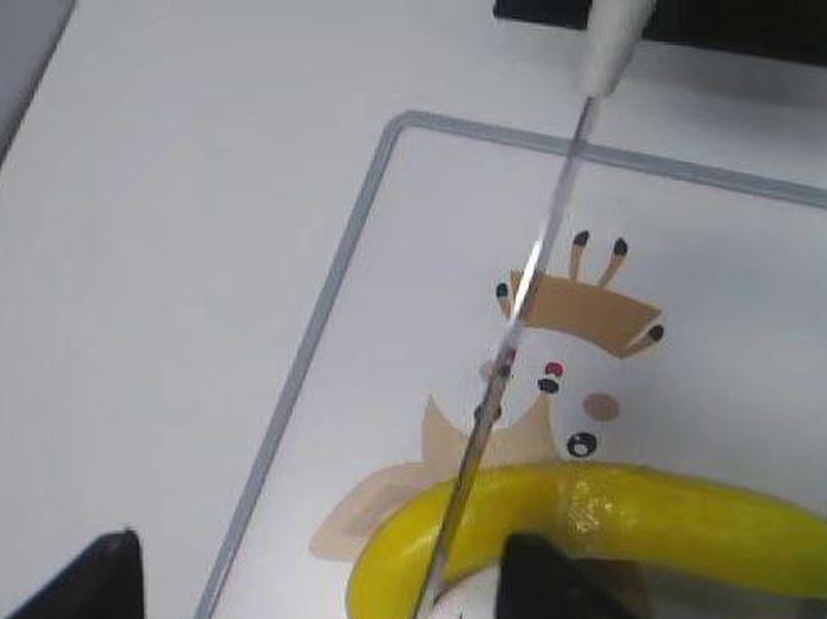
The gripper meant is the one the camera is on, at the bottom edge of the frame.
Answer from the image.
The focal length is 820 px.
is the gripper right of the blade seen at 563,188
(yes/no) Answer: No.
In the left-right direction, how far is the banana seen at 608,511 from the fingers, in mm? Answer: 107 mm right.
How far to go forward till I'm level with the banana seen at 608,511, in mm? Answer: That'd be 161 mm.
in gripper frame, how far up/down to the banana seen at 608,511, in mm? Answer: Move the gripper 77 mm down.
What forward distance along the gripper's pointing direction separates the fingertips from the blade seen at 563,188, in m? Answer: Approximately 0.269 m.
